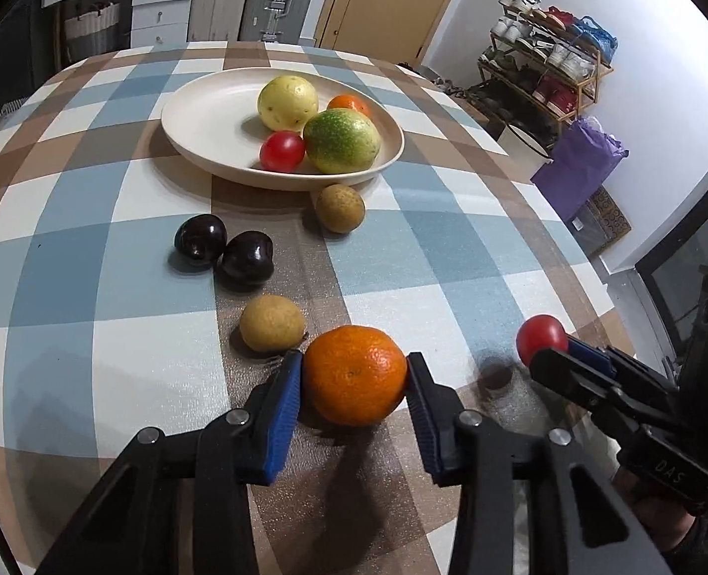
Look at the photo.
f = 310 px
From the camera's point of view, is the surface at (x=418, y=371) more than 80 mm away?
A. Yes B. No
A

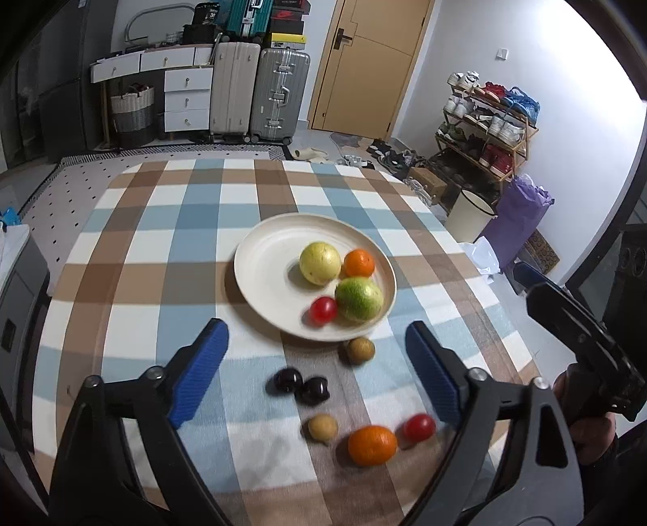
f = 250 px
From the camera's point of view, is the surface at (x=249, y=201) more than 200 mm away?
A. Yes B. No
A

